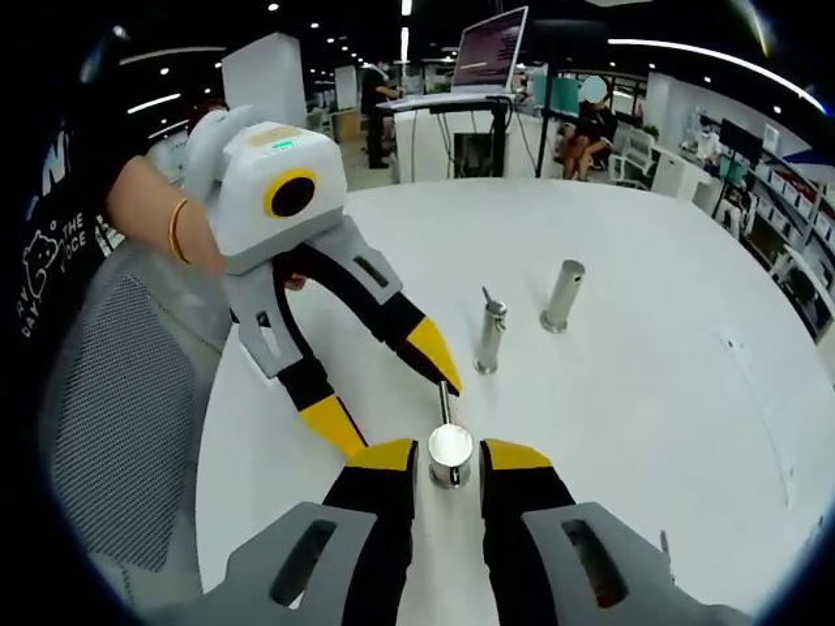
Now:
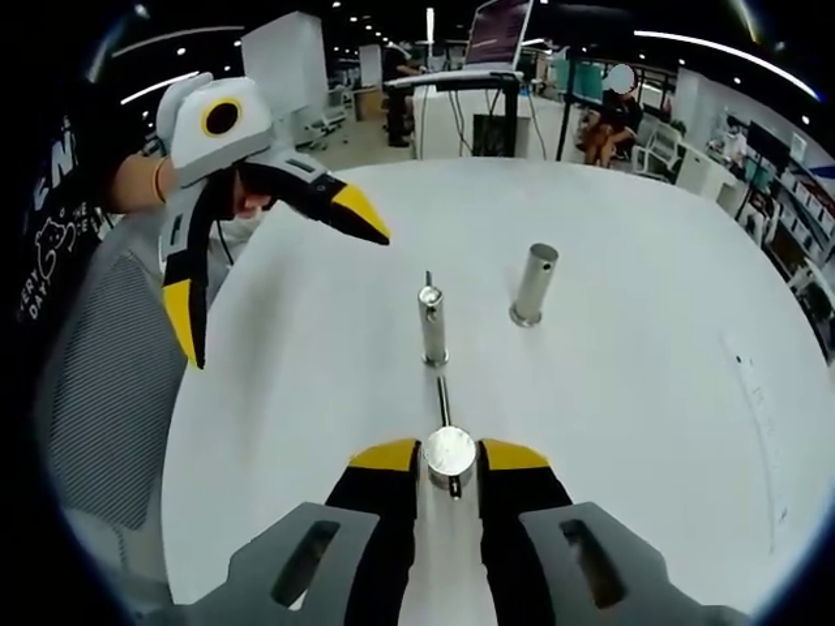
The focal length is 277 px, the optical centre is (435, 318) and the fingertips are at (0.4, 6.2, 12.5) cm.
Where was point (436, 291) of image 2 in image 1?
[501, 304]
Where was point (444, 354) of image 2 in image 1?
[496, 360]
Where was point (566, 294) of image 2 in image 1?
[582, 301]
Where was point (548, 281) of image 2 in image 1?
[576, 291]
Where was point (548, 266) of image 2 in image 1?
[579, 279]
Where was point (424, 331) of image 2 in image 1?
[482, 340]
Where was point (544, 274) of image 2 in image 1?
[575, 285]
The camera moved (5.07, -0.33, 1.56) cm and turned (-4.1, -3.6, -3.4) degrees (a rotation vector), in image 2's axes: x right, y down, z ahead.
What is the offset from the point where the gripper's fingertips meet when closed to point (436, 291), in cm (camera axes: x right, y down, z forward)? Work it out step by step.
In image 1: (501, 304)
Lens distortion: small
Without the rotation = (501, 304) rotated by (4.1, 3.6, 3.4) degrees = (521, 288)
Parallax in x = 521 - 436 = 85 px
Pixels from centre = 521 - 435 = 86 px
Depth = (focal length * move right - pixels from centre * move ahead) / parallax = (277 * 5.07 - 86 * 1.56) / 85 = (1404.39 - 134.16) / 85 = 1270.23 / 85 = 14.9 cm
Right of the camera = (x - centre x) * depth / focal length = (436 - 435) * 14.9 / 277 = 0.1 cm
Down from the camera = (y - centre y) * depth / focal length = (291 - 318) * 14.9 / 277 = -1.5 cm
Offset = (right, down, depth) - fingertips = (0.1, -1.5, 14.9) - (0.4, 6.2, 12.5) = (-0.3, -7.7, 2.4) cm
Would the fingertips close on that exact spot? no
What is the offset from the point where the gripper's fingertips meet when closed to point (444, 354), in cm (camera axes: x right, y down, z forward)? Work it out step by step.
In image 1: (496, 360)
Lens distortion: small
Without the rotation = (496, 360) rotated by (4.1, 3.6, 3.4) degrees = (512, 344)
Parallax in x = 512 - 444 = 68 px
Pixels from centre = 512 - 435 = 77 px
Depth = (focal length * move right - pixels from centre * move ahead) / parallax = (277 * 5.07 - 77 * 1.56) / 68 = (1404.39 - 120.12) / 68 = 1284.27 / 68 = 18.9 cm
Right of the camera = (x - centre x) * depth / focal length = (444 - 435) * 18.9 / 277 = 0.6 cm
Down from the camera = (y - centre y) * depth / focal length = (354 - 318) * 18.9 / 277 = 2.5 cm
Offset = (right, down, depth) - fingertips = (0.6, 2.5, 18.9) - (0.4, 6.2, 12.5) = (0.2, -3.7, 6.4) cm
Would the fingertips close on that exact spot? no
